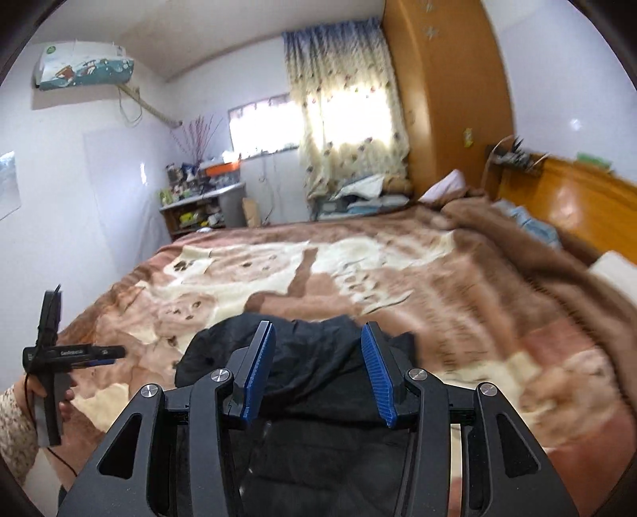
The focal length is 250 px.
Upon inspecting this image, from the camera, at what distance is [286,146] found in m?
1.918

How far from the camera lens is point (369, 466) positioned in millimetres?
255

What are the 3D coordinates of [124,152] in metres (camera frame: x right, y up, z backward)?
(-1.607, 0.946, -1.374)

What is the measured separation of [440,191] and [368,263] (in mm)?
608

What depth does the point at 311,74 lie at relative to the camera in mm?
1508

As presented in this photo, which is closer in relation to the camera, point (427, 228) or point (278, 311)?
point (278, 311)

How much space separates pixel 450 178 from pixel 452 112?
0.367 m

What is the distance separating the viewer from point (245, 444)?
12.37 inches

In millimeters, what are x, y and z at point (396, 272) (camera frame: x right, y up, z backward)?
(254, -19, -765)

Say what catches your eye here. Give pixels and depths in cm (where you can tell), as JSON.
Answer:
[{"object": "jacket", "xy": [314, 357], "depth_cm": 45.3}, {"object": "curtained window", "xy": [350, 115]}, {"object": "cluttered shelf", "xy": [199, 202]}, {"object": "wooden headboard", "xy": [573, 190]}]

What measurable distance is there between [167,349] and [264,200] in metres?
1.794

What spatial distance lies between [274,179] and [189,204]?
819mm

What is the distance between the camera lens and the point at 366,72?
1443mm

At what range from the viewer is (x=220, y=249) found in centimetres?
117.5

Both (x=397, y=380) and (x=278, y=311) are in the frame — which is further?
(x=278, y=311)

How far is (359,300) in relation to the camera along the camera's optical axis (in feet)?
2.167

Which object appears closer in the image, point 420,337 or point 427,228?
point 420,337

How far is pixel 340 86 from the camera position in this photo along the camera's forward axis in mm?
1550
